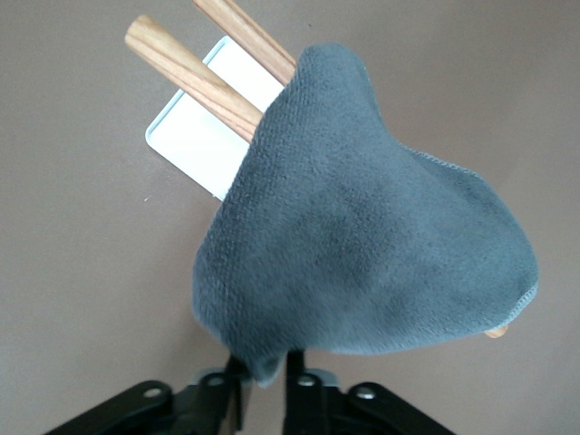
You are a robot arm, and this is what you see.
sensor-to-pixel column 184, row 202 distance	0.270 meters
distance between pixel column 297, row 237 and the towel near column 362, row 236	0.026 meters
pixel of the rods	column 189, row 72
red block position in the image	not in the image
